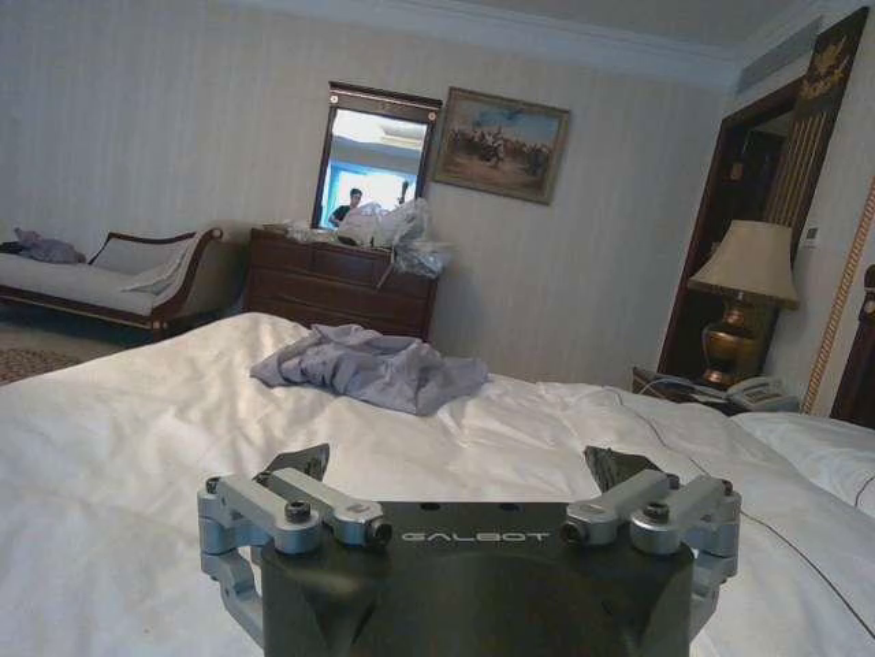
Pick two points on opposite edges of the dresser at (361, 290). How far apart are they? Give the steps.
Actual span ≈ 112.8 cm
Edges: (249, 271), (432, 303)
Span in the image = √((432 − 249)² + (303 − 271)²) = 186 px
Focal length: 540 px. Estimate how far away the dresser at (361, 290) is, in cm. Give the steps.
Distance from the camera = focal length × actual span ÷ span in the image = 540 × 112.8 ÷ 186 = 327.5 cm
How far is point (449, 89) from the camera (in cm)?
350.4
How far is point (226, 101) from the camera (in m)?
3.613
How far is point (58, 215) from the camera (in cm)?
378.9
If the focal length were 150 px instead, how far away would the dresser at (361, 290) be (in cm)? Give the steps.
Distance from the camera = focal length × actual span ÷ span in the image = 150 × 112.8 ÷ 186 = 91.0 cm
